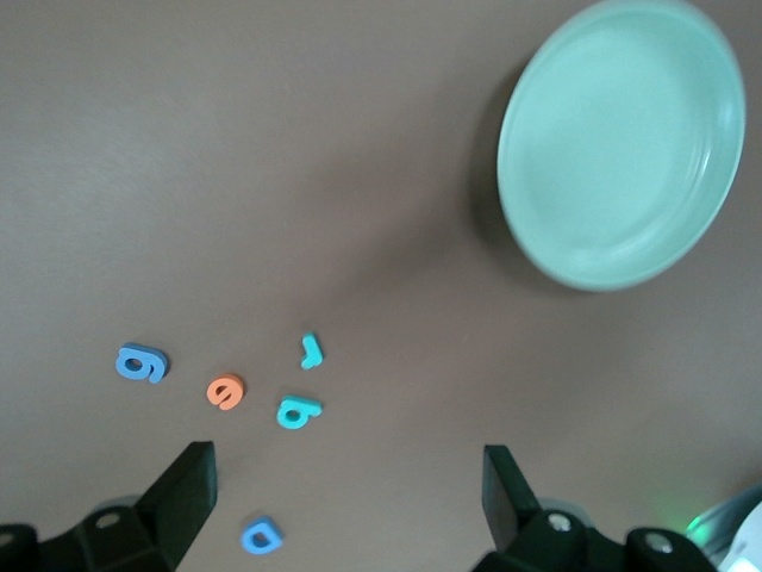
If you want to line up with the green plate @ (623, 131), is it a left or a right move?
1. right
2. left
1. right

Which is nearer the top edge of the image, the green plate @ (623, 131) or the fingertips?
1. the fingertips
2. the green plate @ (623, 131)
2. the green plate @ (623, 131)

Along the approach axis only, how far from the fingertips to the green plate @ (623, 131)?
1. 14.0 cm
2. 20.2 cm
2. 20.2 cm

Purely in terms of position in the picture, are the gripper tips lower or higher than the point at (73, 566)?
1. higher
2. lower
1. higher

